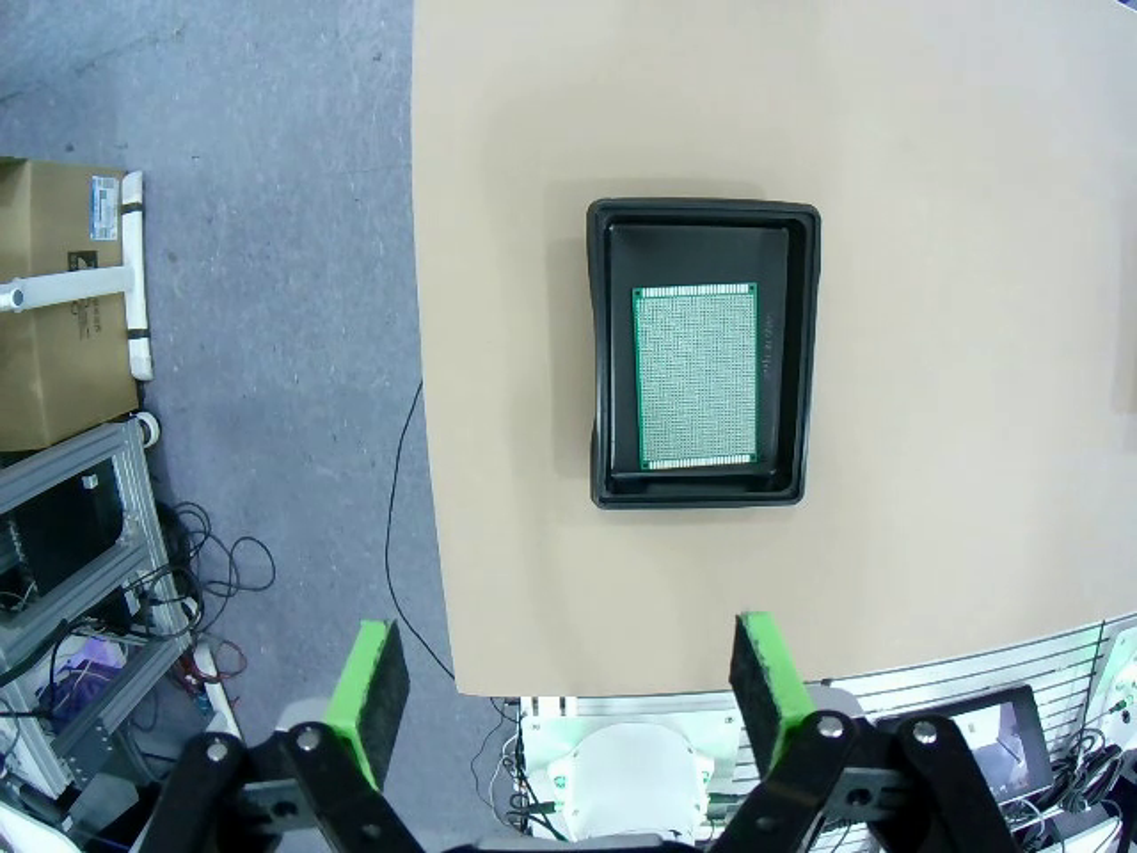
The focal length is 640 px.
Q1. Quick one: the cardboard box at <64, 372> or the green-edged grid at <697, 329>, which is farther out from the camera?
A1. The cardboard box

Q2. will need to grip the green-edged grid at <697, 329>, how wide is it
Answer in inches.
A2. 3.1 inches

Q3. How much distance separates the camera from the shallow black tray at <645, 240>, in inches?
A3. 15.0 inches

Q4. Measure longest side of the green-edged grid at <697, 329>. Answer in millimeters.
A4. 120 millimeters

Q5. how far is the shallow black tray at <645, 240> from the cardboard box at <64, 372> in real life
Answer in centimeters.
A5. 127.5 centimeters

